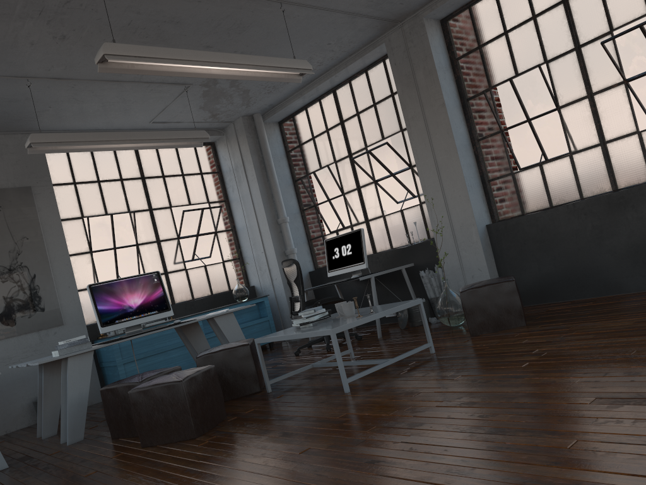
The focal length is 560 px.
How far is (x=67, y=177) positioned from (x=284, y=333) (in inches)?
168

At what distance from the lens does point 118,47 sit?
381cm

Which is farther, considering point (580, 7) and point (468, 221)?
point (468, 221)

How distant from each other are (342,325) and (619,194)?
2.83 metres

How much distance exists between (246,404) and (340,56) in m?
4.28

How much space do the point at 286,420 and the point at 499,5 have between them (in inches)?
179

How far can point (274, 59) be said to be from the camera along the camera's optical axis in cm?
470

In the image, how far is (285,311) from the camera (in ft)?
26.0

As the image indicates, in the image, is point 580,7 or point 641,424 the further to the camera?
point 580,7

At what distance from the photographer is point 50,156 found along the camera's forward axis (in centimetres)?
698

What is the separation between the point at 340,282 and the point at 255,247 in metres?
2.25

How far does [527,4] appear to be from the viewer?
5.36 meters

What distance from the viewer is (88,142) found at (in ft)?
17.7

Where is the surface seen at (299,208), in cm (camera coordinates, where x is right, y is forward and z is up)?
(-34, 830, 73)

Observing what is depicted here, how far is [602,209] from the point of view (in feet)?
16.4

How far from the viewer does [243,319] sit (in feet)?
25.2

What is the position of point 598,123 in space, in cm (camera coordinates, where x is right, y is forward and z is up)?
(248, 504, 121)

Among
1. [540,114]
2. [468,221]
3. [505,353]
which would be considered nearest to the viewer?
[505,353]

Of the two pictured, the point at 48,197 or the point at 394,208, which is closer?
the point at 48,197

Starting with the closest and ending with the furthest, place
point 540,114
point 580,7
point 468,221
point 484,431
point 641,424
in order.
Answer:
point 641,424 < point 484,431 < point 580,7 < point 540,114 < point 468,221

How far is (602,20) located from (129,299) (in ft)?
16.3

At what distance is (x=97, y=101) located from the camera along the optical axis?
615cm

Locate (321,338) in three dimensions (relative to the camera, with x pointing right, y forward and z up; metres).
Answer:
(-0.02, 6.36, -0.91)
